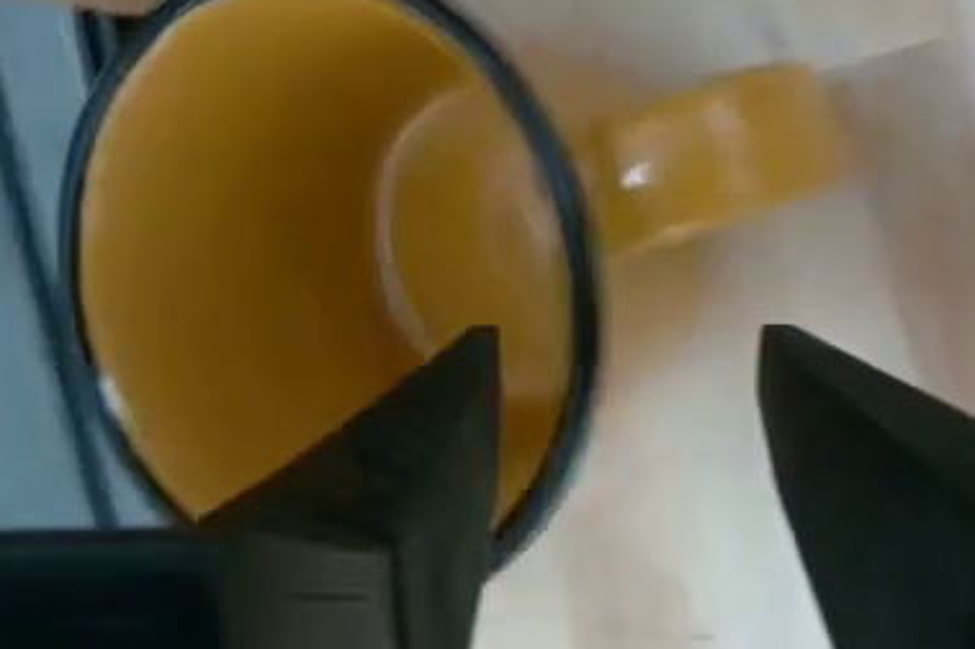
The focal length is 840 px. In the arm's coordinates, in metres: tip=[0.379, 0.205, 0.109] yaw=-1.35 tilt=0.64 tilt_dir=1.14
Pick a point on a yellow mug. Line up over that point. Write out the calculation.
Yellow mug: at (330, 225)
Where the gripper would land: (831, 304)
Gap right in the image ≈ -0.108 m
Gap up in the image ≈ 0.020 m
Image right, in the arm's axes = (cos(yaw), sin(yaw)) = (cos(-1.35), sin(-1.35)) = (0.219, -0.976)
Image up, in the arm's axes = (-sin(yaw), cos(yaw)) = (0.976, 0.219)
Move = gap right × image right + gap up × image up = -0.108 × (0.219, -0.976) + 0.020 × (0.976, 0.219) = (-0.004, 0.110) m
New position = tip + move = (0.379, 0.205) + (-0.004, 0.110) = (0.375, 0.315) m
Length of the move = √((-0.004)² + 0.110²) = 0.110 m
Lined up already (within 0.02 m)? 0.110 ≥ 0.02, so no
